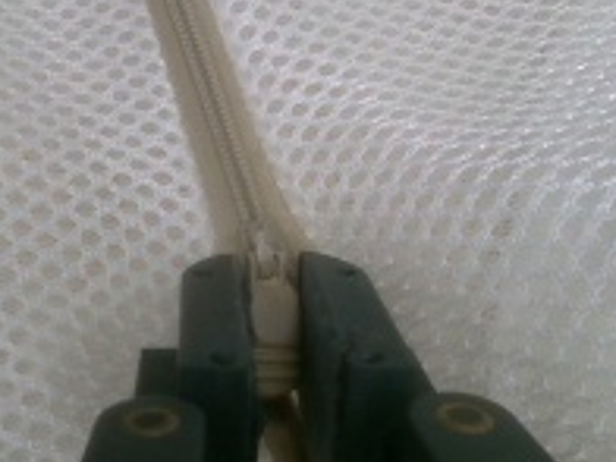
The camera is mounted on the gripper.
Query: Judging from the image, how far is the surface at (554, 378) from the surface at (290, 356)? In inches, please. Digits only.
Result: 1.4
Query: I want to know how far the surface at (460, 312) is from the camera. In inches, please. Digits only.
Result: 4.0
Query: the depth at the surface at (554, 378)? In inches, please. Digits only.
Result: 3.9
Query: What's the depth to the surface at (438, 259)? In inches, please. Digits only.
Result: 4.1
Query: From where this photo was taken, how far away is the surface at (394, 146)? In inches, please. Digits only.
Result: 4.4
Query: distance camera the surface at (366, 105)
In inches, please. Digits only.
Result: 4.6
